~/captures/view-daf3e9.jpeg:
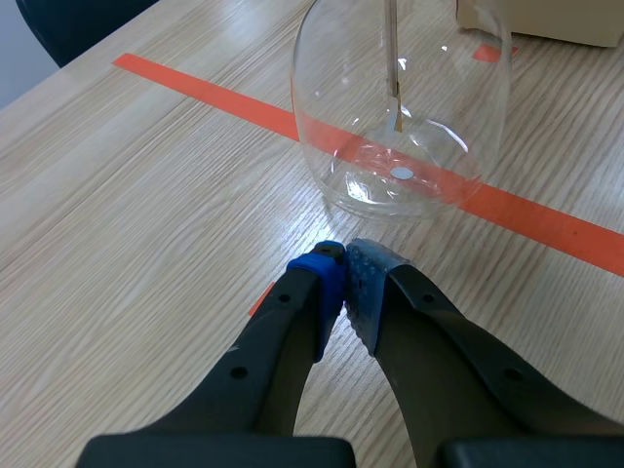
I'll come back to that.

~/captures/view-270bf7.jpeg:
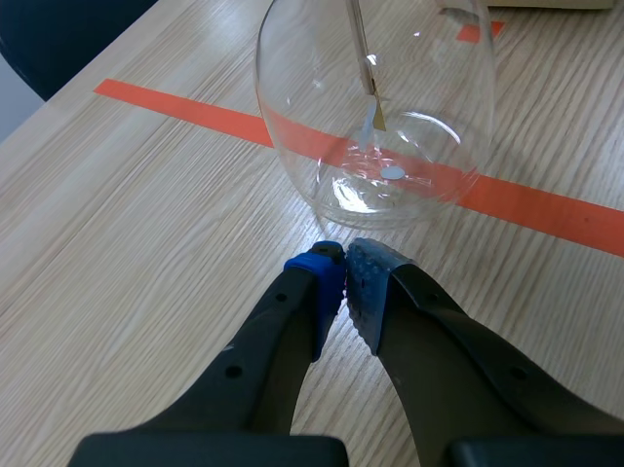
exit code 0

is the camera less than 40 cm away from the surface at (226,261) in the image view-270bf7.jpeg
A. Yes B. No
A
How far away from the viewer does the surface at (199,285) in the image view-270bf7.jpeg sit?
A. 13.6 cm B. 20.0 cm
B
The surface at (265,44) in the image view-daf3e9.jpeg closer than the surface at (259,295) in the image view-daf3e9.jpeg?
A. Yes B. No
B
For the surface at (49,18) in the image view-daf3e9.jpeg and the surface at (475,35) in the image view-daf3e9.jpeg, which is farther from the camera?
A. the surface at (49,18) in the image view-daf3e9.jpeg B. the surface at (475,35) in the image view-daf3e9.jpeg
A
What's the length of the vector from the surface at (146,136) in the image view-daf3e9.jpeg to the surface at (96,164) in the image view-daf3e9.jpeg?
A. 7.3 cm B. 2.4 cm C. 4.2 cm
C
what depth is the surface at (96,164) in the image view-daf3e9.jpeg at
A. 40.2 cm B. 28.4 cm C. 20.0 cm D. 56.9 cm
B
